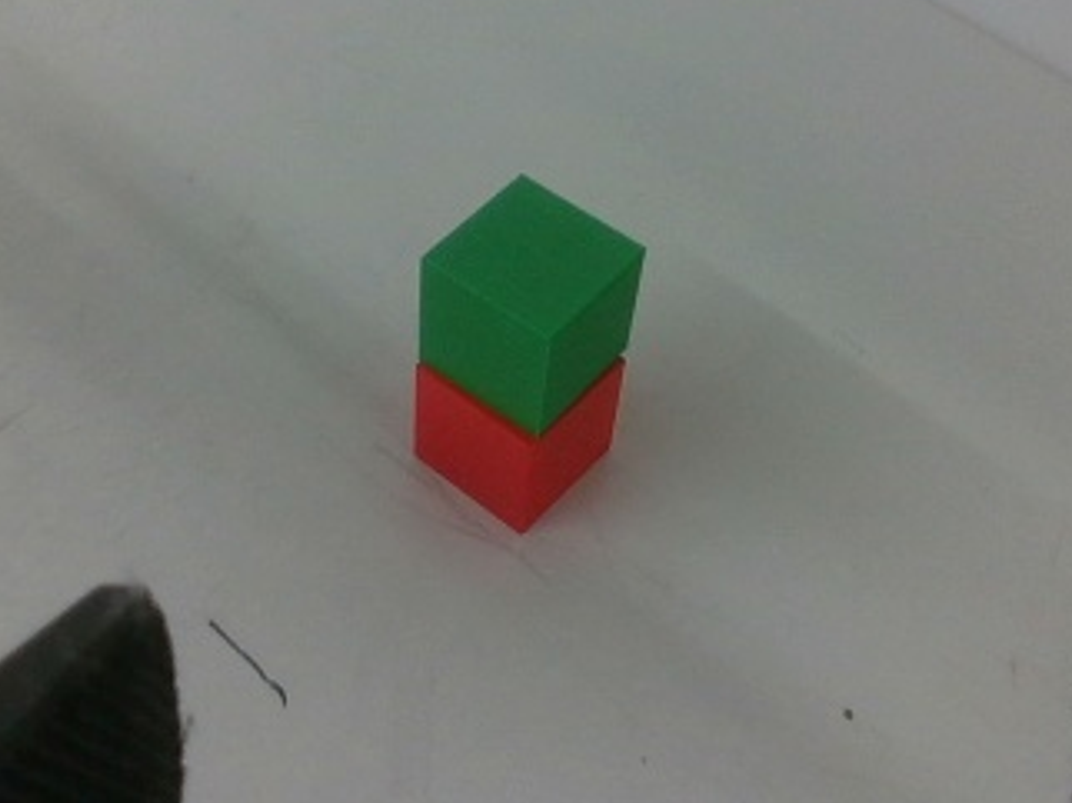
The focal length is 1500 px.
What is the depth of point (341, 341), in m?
0.56
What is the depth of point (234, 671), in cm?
46.4
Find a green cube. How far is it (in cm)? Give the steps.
Position in the image: (534, 271)
Edge pixels: (440, 240), (613, 359)
Size in pixels = sqrt((613 - 440)^2 + (359 - 240)^2) = 210 px
Physical size: about 6.8 cm
Distance = focal length * physical size / size in pixels = 1500 * 6.8 / 210 = 48.6 cm
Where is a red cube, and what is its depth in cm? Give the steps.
Position in the image: (511, 468)
Edge pixels: (414, 449), (607, 445)
Size in pixels = sqrt((607 - 414)^2 + (449 - 445)^2) = 193 px
Physical size: about 6.6 cm
Distance = focal length * physical size / size in pixels = 1500 * 6.6 / 193 = 51.3 cm
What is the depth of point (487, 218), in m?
0.47
